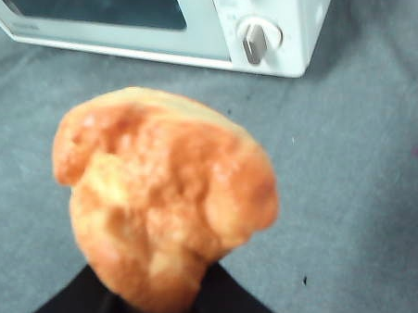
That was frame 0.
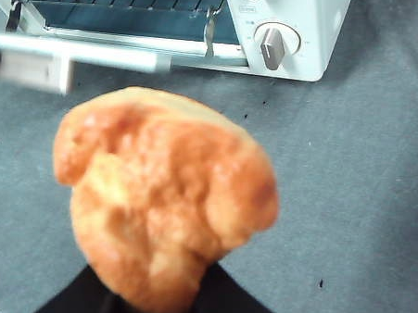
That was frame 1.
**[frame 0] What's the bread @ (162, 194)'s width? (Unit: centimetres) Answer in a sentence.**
Width-wise, the bread @ (162, 194) comes in at 4.5 cm.

